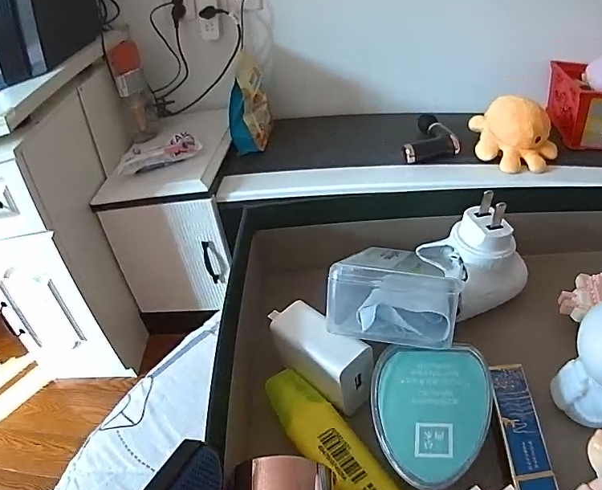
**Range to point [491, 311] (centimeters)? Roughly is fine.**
28cm, roughly.

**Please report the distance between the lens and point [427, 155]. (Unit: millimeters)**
About 1023mm from the camera.

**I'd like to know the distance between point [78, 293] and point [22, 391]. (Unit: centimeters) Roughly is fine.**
Just about 48cm.

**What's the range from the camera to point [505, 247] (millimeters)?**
It's about 255mm away.

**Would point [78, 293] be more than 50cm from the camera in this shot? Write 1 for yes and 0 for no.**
1

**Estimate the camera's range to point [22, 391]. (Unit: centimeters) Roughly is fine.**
That's 122cm.

